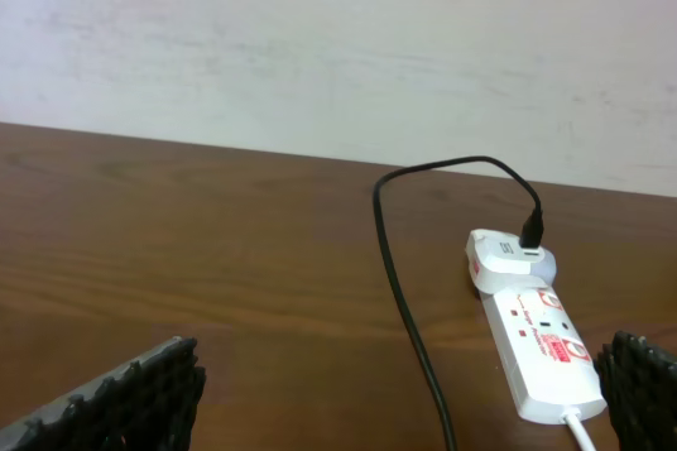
In a straight line, how far is the socket at (539, 348) from the fingertips (meters)?
0.244
In a straight line, how far is the white adapter at (503, 257) from the fingertips (meters)?
0.280
